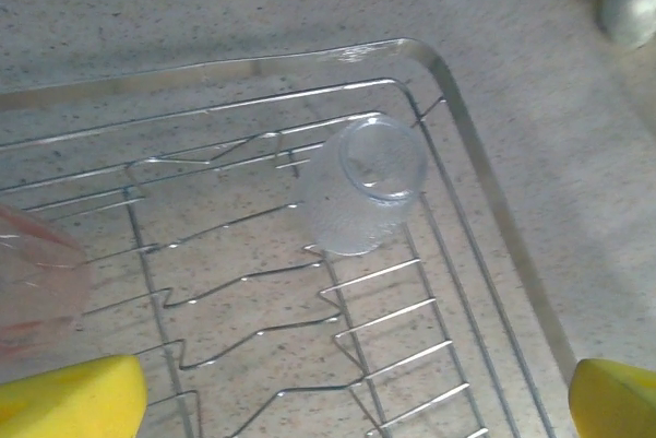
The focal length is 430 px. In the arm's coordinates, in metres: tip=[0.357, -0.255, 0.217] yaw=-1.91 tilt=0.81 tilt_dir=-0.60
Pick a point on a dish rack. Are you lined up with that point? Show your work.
Dish rack: at (303, 367)
Going straight down, the gripper lands at: (277, 367)
Offset right in the picture ≈ 0.018 m
Offset up in the picture ≈ 0.000 m
Picture right, in the arm's axes = (cos(yaw), sin(yaw)) = (cos(-1.91), sin(-1.91)) = (-0.333, -0.943)
Picture up, in the arm's axes = (-sin(yaw), cos(yaw)) = (0.943, -0.333)
Move = offset right × picture right + offset up × picture up = 0.018 × (-0.333, -0.943) + 0.000 × (0.943, -0.333) = (-0.006, -0.017) m
Goal = tip + move = (0.357, -0.255) + (-0.006, -0.017) = (0.351, -0.272) m
Length of the move = √((-0.006)² + (-0.017)²) = 0.018 m
Lined up (within 0.02 m)? 0.018 < 0.02, so yes
